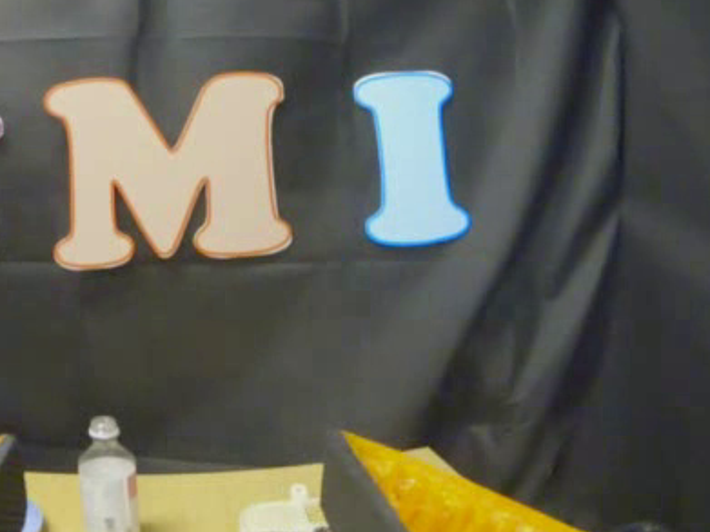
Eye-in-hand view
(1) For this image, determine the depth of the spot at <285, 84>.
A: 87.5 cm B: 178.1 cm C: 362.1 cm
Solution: A
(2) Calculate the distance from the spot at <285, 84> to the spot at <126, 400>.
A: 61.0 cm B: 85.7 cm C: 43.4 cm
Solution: A
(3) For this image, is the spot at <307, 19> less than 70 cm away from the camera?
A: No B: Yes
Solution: A
